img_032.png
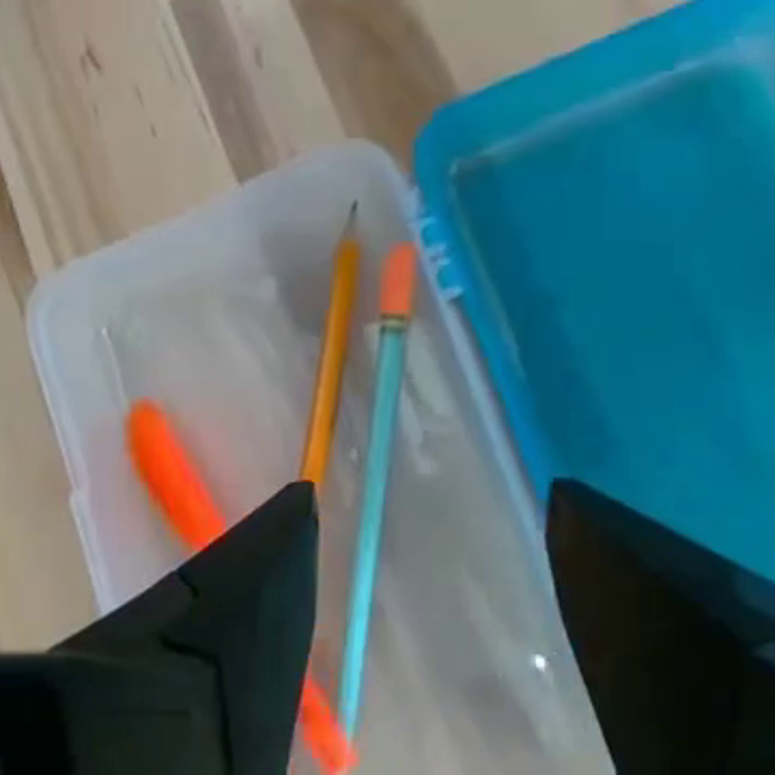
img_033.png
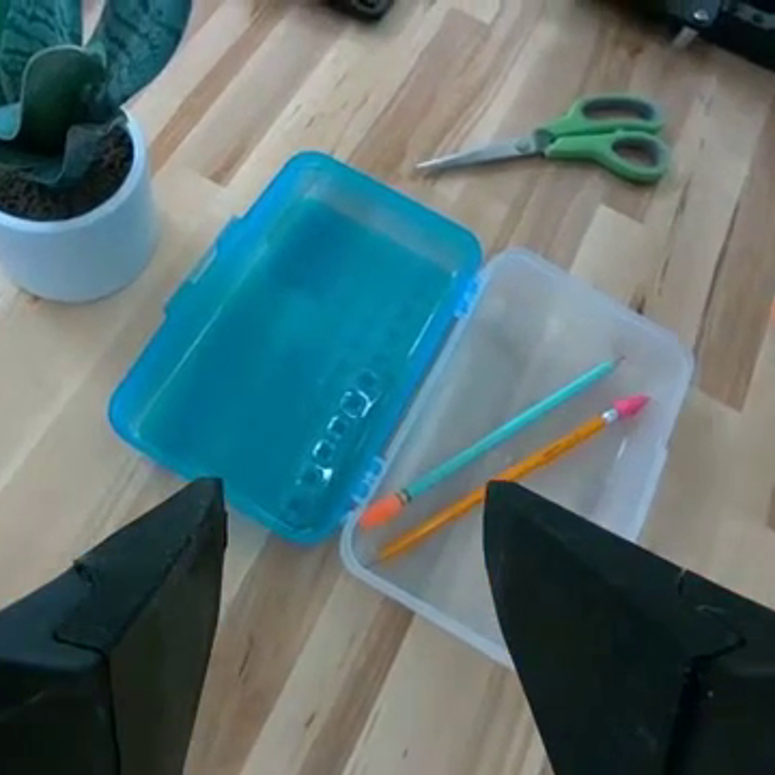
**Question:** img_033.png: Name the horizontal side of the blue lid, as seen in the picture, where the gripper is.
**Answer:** right

